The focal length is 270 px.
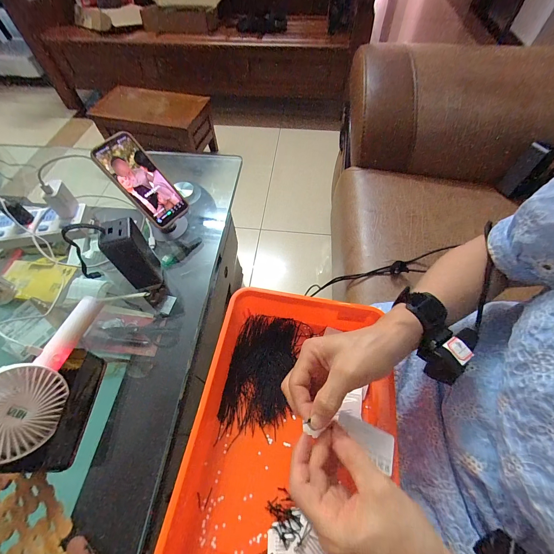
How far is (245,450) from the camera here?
0.330m

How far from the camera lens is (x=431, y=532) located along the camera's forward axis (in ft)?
0.635

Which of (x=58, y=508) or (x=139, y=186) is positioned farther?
(x=139, y=186)

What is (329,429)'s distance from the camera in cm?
25.4

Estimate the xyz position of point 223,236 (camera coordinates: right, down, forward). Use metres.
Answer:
(-0.154, -0.116, 0.783)

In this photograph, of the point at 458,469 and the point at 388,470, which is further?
the point at 458,469

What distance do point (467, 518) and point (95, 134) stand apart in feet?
6.457

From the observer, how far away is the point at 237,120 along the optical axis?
1806mm

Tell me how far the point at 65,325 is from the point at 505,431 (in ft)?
1.703

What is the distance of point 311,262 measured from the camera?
144.6 cm

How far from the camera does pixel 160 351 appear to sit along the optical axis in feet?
2.047

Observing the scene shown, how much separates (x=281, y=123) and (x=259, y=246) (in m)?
0.889

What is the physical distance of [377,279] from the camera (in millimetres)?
598

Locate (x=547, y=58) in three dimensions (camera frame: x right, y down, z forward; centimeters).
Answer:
(74.7, -60.3, 75.5)

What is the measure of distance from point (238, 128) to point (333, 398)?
190.6 centimetres

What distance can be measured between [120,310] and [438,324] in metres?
0.671

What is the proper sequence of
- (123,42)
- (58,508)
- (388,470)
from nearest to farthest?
(388,470) < (58,508) < (123,42)

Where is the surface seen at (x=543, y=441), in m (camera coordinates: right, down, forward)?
(0.209, 0.129, 0.214)

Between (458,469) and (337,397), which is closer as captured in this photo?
(337,397)

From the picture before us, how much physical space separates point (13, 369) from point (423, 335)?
1.516 ft

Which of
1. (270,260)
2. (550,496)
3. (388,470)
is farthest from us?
(270,260)

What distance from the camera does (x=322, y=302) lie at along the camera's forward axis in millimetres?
364

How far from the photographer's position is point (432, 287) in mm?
315
